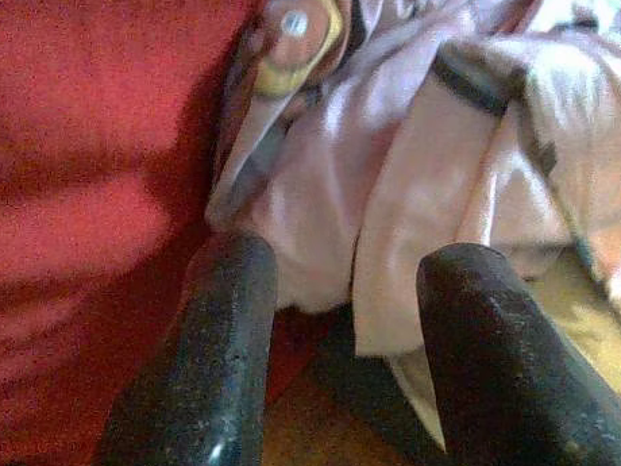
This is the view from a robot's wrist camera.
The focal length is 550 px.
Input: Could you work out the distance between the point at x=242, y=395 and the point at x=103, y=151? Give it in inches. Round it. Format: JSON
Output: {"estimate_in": 6}
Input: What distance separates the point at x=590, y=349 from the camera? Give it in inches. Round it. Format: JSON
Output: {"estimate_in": 12}
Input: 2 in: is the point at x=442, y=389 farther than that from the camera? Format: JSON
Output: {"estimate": true}
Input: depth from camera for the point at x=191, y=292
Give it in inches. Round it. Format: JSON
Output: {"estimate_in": 3}
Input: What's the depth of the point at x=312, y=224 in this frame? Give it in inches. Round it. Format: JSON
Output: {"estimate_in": 12}
